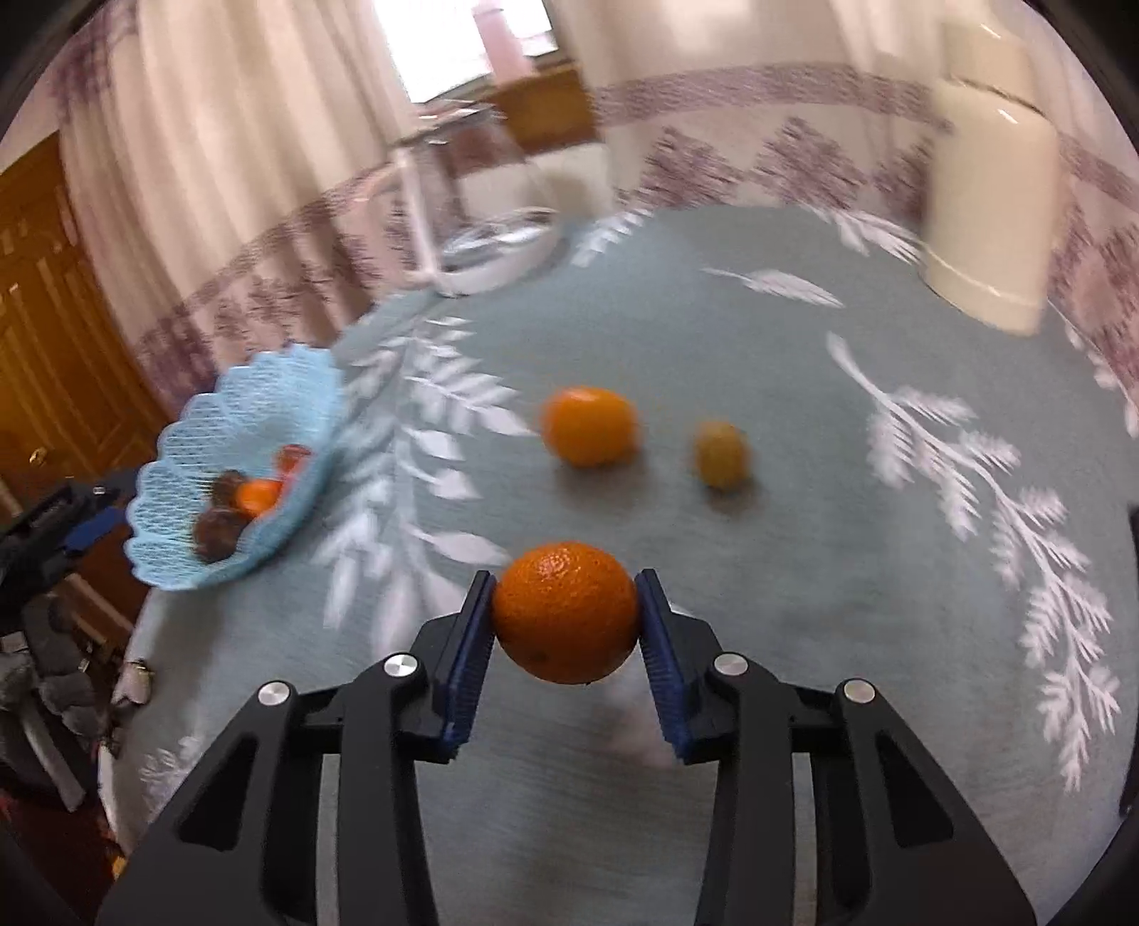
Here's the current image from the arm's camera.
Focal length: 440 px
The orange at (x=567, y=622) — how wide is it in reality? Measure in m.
0.035

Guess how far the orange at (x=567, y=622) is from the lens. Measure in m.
0.097

